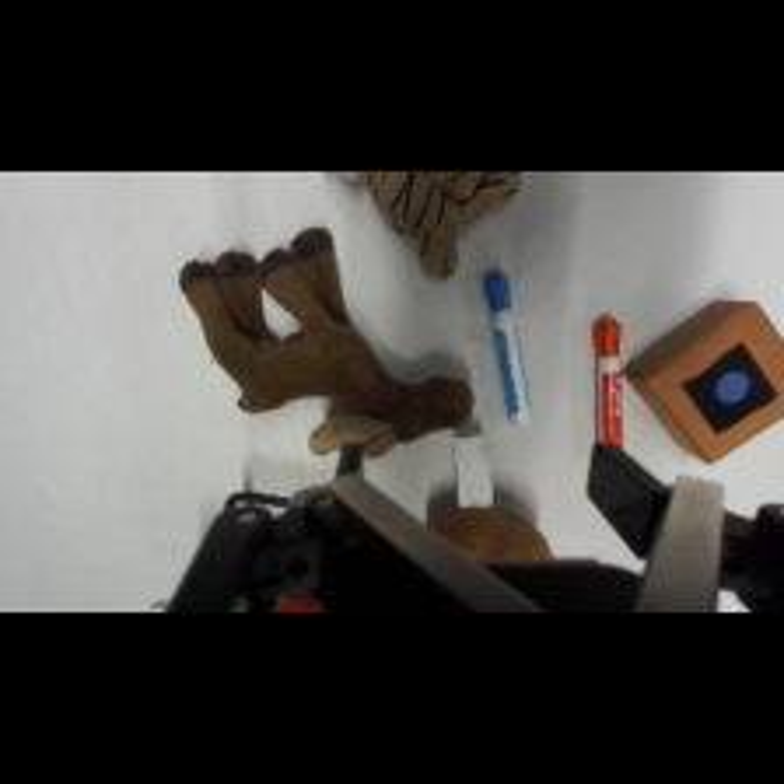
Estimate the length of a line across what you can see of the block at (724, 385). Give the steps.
Real size ≈ 9.4 cm
Edge pixels: (681, 325), (759, 433)
Apparent size = sqrt((759 - 681)^2 + (433 - 325)^2) = 133 px
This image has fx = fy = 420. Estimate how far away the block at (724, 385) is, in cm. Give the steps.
Depth = focal length * real size / apparent size = 420 * 9.4 / 133 = 29.7 cm
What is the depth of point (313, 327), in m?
0.30
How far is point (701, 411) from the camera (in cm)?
30.4
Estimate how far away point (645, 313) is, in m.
0.33
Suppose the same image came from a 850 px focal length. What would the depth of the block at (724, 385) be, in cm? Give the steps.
Depth = focal length * real size / apparent size = 850 * 9.4 / 133 = 60.1 cm
